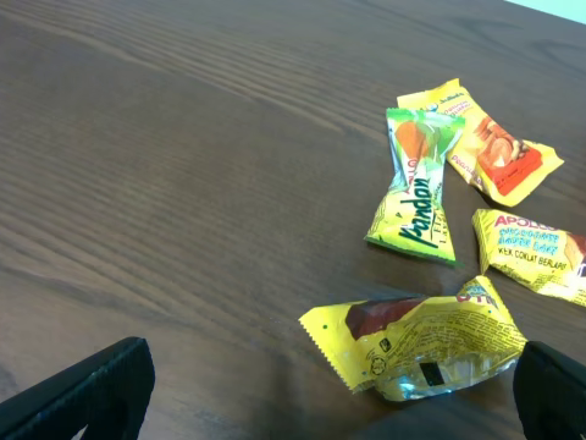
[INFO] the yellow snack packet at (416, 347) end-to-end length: 9.0 cm.
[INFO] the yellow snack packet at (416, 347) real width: 4.6 cm.
